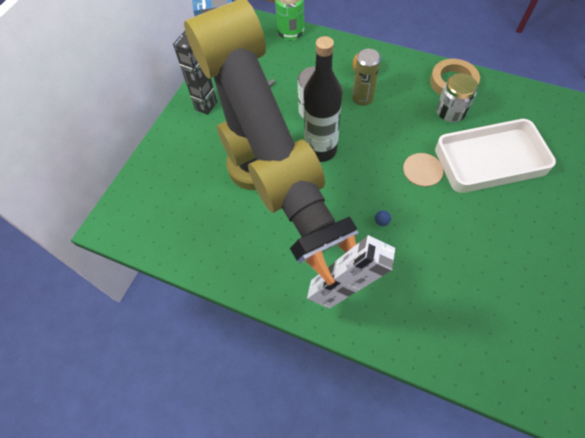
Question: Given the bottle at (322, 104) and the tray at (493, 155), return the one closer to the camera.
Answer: bottle

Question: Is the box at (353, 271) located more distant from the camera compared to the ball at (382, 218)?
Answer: No

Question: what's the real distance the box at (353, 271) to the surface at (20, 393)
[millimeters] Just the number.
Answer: 1300

